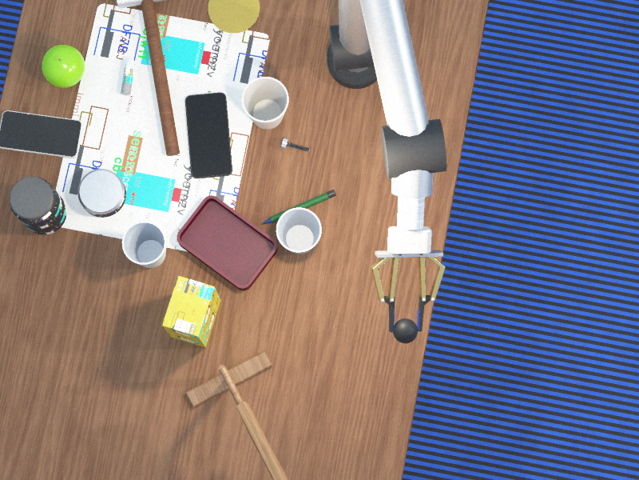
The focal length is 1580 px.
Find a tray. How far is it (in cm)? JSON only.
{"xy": [227, 242], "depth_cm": 287.3}
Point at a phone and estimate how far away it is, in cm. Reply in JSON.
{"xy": [208, 135], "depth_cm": 290.4}
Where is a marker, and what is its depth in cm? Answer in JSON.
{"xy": [303, 206], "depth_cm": 287.6}
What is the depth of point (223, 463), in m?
2.806
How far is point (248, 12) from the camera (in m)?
2.950
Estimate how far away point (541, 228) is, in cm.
373.3
